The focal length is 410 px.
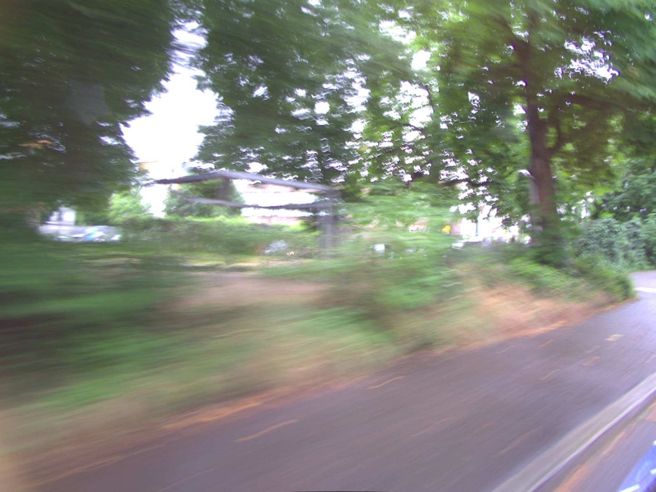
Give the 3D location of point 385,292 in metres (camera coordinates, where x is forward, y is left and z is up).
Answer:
(5.40, -0.77, -0.59)

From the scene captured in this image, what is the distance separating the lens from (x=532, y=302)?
7618 millimetres

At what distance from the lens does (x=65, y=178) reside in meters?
3.83

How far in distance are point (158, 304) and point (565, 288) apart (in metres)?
8.67

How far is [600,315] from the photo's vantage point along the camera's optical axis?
8.26 m

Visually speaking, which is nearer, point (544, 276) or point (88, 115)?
point (88, 115)

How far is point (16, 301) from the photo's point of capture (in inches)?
127

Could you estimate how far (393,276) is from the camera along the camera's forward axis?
5.84 m

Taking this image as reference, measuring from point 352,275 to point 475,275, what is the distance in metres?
2.76

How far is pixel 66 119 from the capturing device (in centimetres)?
356

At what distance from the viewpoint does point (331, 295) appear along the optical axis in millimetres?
6015

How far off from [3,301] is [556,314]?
8262mm

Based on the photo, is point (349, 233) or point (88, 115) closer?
point (88, 115)

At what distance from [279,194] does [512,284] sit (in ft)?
152

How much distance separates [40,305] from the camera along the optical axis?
3059 mm

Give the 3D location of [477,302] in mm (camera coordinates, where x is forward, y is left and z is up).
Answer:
(6674, -2475, -906)

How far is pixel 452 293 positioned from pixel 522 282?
254cm

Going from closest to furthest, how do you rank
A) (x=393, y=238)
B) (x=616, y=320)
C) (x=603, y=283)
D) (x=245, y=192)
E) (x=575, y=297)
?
(x=393, y=238) < (x=616, y=320) < (x=575, y=297) < (x=603, y=283) < (x=245, y=192)

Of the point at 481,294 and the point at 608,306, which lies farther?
the point at 608,306

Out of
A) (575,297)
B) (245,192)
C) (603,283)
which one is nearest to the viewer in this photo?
(575,297)

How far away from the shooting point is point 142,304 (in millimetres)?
4378

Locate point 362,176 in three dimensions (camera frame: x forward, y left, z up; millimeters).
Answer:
(23342, -2008, 3874)

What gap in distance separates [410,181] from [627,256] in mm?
12041
